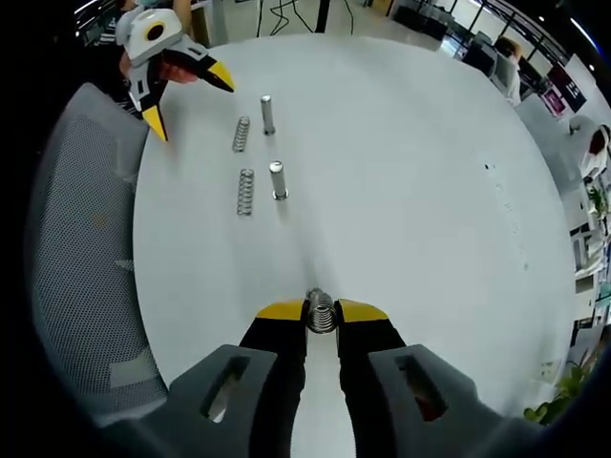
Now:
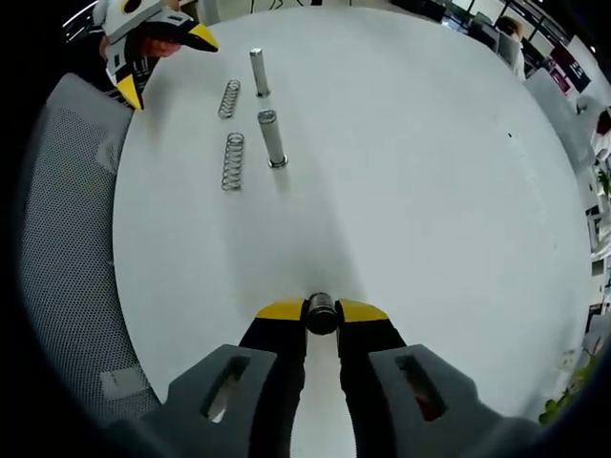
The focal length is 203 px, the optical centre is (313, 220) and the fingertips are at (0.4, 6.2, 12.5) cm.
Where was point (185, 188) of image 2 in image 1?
[204, 210]
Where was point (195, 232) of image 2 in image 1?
[212, 246]
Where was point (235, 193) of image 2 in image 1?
[247, 217]
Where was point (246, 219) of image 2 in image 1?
[255, 239]
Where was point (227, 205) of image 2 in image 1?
[238, 227]
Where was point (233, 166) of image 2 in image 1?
[245, 196]
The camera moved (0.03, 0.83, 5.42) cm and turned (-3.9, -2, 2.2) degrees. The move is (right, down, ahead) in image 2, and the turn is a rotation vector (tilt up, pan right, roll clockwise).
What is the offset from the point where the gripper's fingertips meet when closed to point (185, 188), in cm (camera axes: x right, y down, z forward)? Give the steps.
Match in image 1: (204, 210)
Lens distortion: too large to triangulate
Depth ~ 15.8 cm
Right of the camera ~ -11.7 cm
Down from the camera ~ -3.0 cm
Offset = (right, down, depth) - fingertips = (-11.7, -3.0, 15.8) - (0.4, 6.2, 12.5) = (-12.1, -9.2, 3.3) cm
Between the fingers? no
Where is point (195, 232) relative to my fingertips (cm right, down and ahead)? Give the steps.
Match in image 1: (212, 246)
Lens distortion: too large to triangulate
Depth ~ 14.6 cm
Right of the camera ~ -9.7 cm
Down from the camera ~ 1.0 cm
Offset = (right, down, depth) - fingertips = (-9.7, 1.0, 14.6) - (0.4, 6.2, 12.5) = (-10.1, -5.2, 2.1) cm
Between the fingers? no
